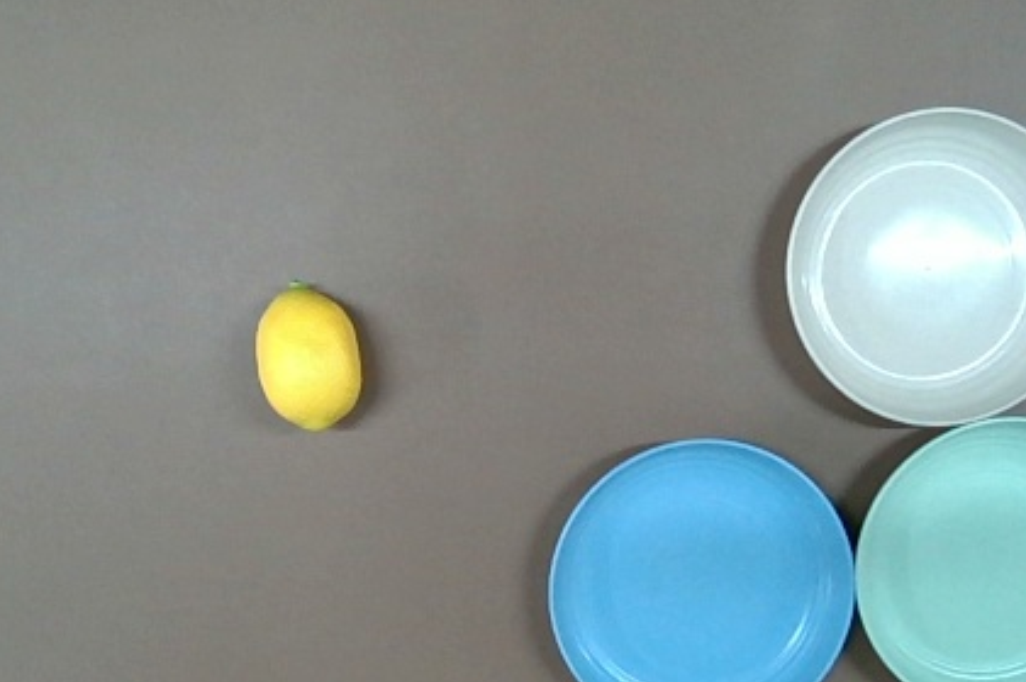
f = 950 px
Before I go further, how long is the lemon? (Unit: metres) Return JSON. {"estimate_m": 0.090}
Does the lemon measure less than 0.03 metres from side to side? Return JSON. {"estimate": false}
